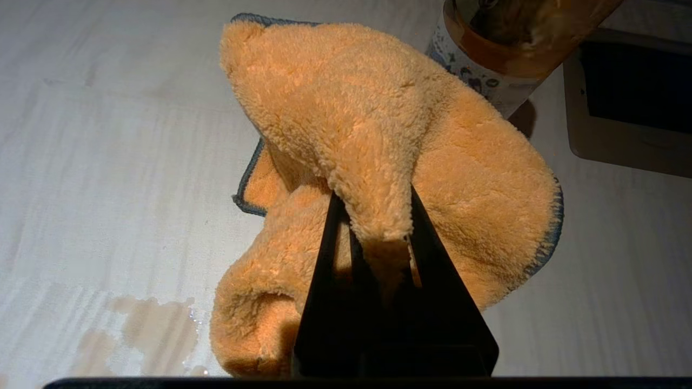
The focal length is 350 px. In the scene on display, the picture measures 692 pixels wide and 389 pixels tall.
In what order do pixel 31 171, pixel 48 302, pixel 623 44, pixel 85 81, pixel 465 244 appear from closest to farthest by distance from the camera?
pixel 465 244 → pixel 48 302 → pixel 31 171 → pixel 85 81 → pixel 623 44

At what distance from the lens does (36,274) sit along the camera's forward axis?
19.8 cm

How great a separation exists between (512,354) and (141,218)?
0.238 m

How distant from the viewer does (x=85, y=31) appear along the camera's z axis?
265 mm

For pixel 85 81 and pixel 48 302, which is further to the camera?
pixel 85 81

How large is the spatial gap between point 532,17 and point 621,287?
18.8cm

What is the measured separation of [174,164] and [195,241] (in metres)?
0.056

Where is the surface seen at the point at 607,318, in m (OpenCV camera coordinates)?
(0.163, 0.076, 0.214)

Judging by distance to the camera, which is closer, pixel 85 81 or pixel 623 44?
pixel 85 81

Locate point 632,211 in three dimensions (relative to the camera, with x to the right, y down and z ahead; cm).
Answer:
(20.2, 1.1, 24.2)

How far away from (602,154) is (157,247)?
1.032 ft

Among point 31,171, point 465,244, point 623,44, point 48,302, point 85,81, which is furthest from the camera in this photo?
point 623,44

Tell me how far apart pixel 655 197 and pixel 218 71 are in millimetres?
332

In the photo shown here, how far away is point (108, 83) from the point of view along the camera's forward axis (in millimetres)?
249

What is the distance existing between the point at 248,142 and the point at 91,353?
0.150m

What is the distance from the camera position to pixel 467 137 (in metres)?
0.125

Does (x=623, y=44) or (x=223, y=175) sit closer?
(x=223, y=175)

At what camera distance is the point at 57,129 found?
0.233m

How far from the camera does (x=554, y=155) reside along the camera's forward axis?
254 millimetres

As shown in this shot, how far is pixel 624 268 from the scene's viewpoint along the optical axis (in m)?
0.227

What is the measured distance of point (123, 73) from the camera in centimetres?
25.3

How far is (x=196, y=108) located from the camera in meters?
0.247

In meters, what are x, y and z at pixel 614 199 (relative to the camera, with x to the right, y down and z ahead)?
(0.191, 0.003, 0.244)
